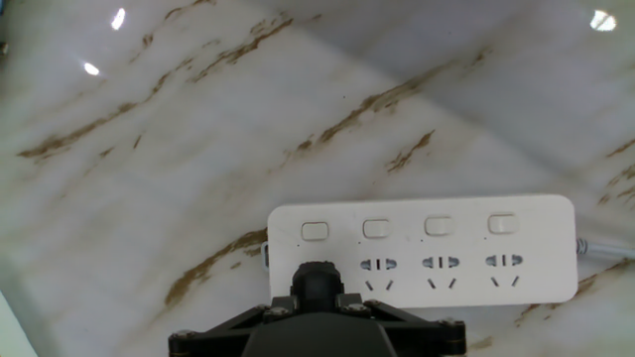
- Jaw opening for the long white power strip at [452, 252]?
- 0.060 m
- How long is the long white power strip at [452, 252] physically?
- 0.177 m
